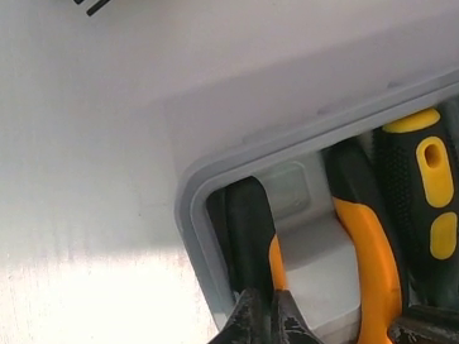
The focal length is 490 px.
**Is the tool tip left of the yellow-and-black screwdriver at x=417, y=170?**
yes

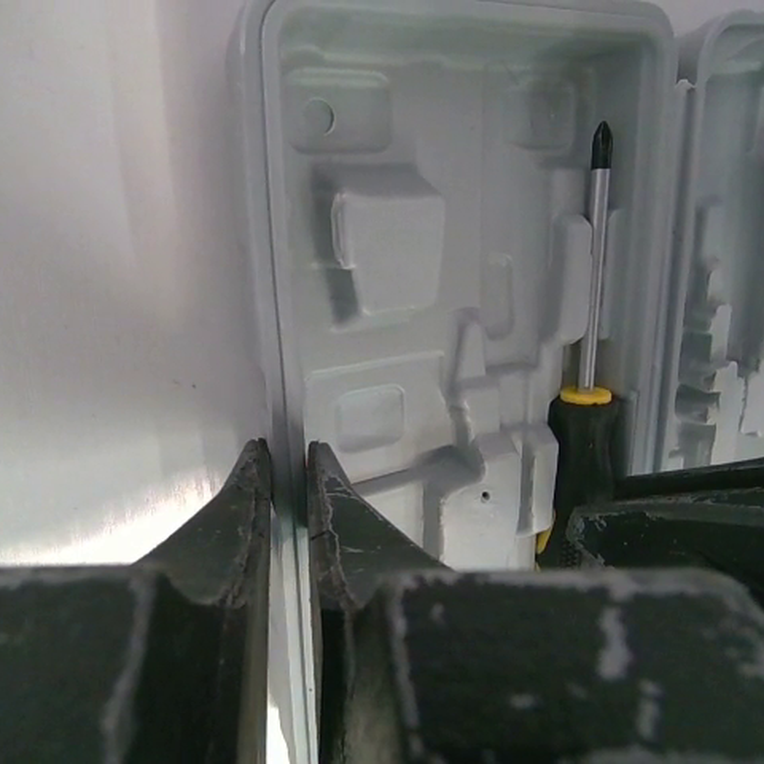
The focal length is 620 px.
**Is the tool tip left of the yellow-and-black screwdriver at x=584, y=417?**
yes

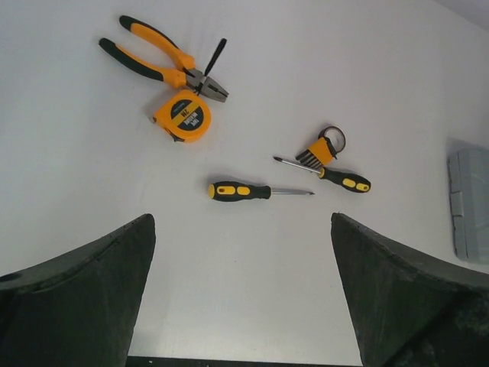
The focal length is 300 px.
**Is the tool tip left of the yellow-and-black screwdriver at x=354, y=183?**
yes

